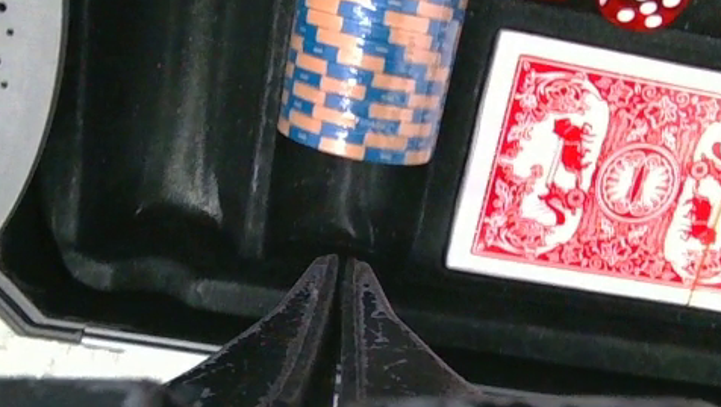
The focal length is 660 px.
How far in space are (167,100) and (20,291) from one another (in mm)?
60

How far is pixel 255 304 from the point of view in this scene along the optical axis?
0.167 metres

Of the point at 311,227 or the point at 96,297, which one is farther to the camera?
the point at 311,227

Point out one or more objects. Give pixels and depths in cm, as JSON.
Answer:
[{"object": "briefcase", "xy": [161, 153], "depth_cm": 17.9}, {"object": "card deck", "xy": [639, 168], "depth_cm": 17.1}]

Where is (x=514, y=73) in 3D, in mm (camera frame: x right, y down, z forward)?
(38, -33, 163)

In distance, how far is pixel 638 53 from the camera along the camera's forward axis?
168mm

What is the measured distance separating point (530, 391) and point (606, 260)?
0.043 metres

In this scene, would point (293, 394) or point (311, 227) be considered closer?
point (293, 394)

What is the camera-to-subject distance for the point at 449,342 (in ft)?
0.572

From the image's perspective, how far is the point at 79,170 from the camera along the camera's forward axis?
0.159 meters

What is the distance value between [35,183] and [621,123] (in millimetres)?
146

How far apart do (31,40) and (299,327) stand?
7.5 cm

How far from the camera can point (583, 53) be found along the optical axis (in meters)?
0.162

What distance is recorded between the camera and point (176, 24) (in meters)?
0.169

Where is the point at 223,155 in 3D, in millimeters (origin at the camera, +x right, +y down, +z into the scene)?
(-37, -13, 177)

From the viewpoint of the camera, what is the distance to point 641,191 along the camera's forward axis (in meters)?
0.173

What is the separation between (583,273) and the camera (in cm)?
18.0

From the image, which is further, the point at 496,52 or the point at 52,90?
the point at 496,52
